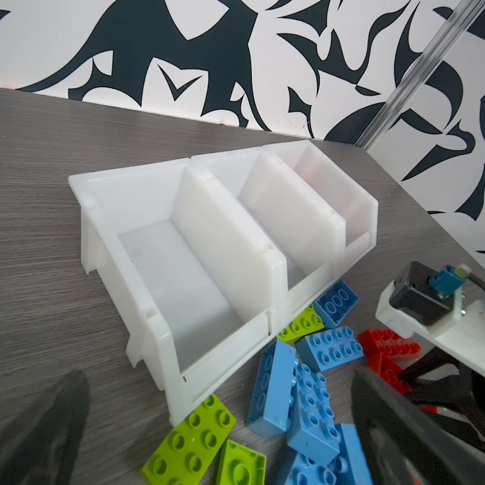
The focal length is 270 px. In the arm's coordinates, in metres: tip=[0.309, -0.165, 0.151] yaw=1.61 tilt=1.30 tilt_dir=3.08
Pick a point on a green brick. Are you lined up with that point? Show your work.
Green brick: pixel (178, 463)
Spot straight below the gripper: (151, 456)
Error right in the picture ~ 0.018 m
Error up in the picture ~ -0.003 m
Picture right, in the arm's axes = (cos(yaw), sin(yaw)) = (cos(1.61), sin(1.61)) = (-0.039, 0.999)
Picture up, in the arm's axes = (-sin(yaw), cos(yaw)) = (-0.999, -0.039)
Move = error right * picture right + error up * picture up = 0.018 * (-0.039, 0.999) + (-0.003) * (-0.999, -0.039) = (0.002, 0.018) m
Goal = tip + move = (0.309, -0.165) + (0.002, 0.018) = (0.311, -0.147) m
Distance to move = sqrt(0.002**2 + 0.018**2) = 0.018 m
Lined up (within 0.02 m)? 0.018 < 0.02, so yes
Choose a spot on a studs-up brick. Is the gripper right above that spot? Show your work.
Studs-up brick: pixel (326, 349)
Spot straight below the gripper: (151, 456)
Error right in the picture ~ 0.163 m
Error up in the picture ~ 0.088 m
Picture right, in the arm's axes = (cos(yaw), sin(yaw)) = (cos(1.61), sin(1.61)) = (-0.039, 0.999)
Picture up, in the arm's axes = (-sin(yaw), cos(yaw)) = (-0.999, -0.039)
Move = error right * picture right + error up * picture up = 0.163 * (-0.039, 0.999) + 0.088 * (-0.999, -0.039) = (-0.094, 0.159) m
Goal = tip + move = (0.309, -0.165) + (-0.094, 0.159) = (0.215, -0.006) m
Distance to move = sqrt((-0.094)**2 + 0.159**2) = 0.185 m
Lined up (within 0.02 m)? 0.185 >= 0.02, so no
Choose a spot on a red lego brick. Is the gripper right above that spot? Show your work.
Red lego brick: pixel (380, 340)
Spot straight below the gripper: (151, 456)
Error right in the picture ~ 0.241 m
Error up in the picture ~ 0.108 m
Picture right, in the arm's axes = (cos(yaw), sin(yaw)) = (cos(1.61), sin(1.61)) = (-0.039, 0.999)
Picture up, in the arm's axes = (-sin(yaw), cos(yaw)) = (-0.999, -0.039)
Move = error right * picture right + error up * picture up = 0.241 * (-0.039, 0.999) + 0.108 * (-0.999, -0.039) = (-0.117, 0.237) m
Goal = tip + move = (0.309, -0.165) + (-0.117, 0.237) = (0.192, 0.072) m
Distance to move = sqrt((-0.117)**2 + 0.237**2) = 0.264 m
Lined up (within 0.02 m)? 0.264 >= 0.02, so no
